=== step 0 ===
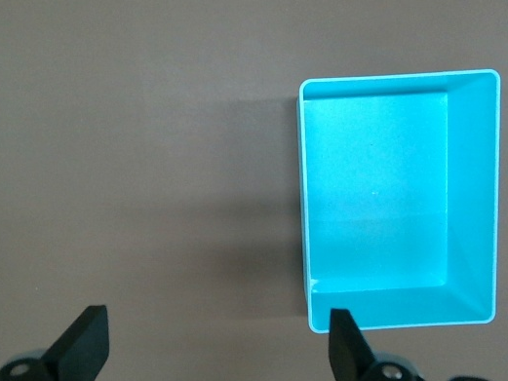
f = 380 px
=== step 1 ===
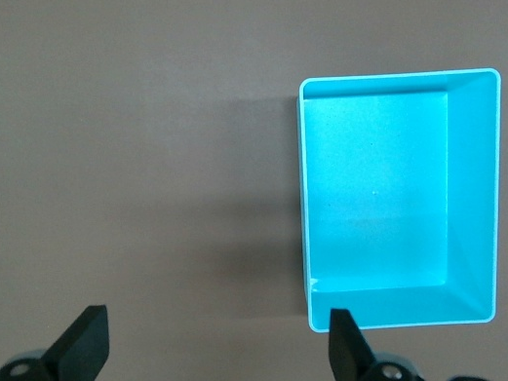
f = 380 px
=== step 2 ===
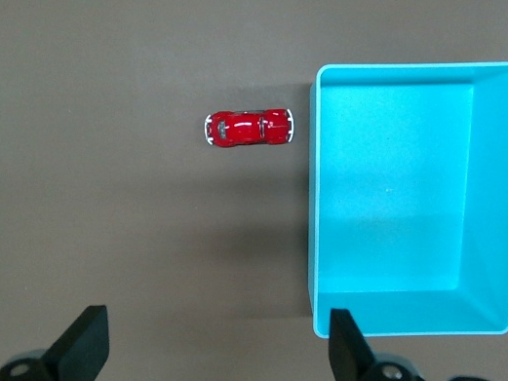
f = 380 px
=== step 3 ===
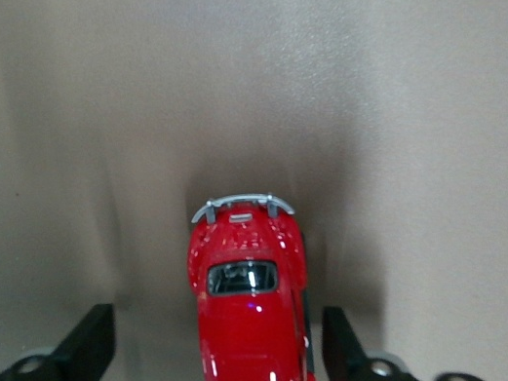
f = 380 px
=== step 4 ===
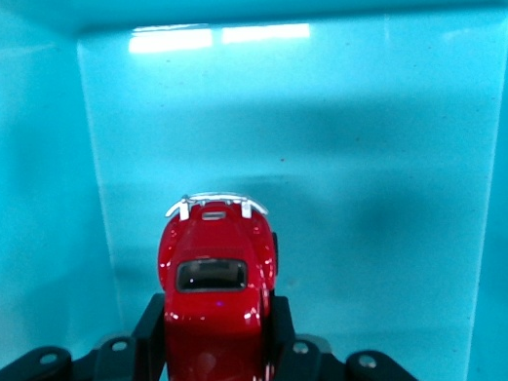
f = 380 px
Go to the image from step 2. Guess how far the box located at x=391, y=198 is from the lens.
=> 0.532m
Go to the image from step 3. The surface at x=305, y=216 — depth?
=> 0.157m
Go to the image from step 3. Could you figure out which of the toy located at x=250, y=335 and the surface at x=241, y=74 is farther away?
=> the surface at x=241, y=74
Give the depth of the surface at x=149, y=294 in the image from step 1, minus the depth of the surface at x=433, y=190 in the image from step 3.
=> 0.435m
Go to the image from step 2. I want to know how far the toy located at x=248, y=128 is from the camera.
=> 0.474m
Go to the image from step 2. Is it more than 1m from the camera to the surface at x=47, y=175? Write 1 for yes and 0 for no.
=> 0
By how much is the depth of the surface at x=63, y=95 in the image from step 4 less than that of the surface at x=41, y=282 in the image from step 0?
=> 0.395m
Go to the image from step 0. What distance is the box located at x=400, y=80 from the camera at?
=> 0.463m
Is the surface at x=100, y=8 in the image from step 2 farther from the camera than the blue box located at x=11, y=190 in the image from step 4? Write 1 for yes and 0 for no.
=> 1
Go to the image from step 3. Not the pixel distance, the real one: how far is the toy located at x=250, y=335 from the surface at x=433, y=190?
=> 0.091m
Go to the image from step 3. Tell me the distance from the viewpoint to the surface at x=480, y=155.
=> 0.148m
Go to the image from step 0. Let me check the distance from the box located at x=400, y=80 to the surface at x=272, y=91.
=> 0.175m
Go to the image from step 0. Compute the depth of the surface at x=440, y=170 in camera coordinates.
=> 0.565m
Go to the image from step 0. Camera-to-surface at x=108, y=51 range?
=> 0.536m
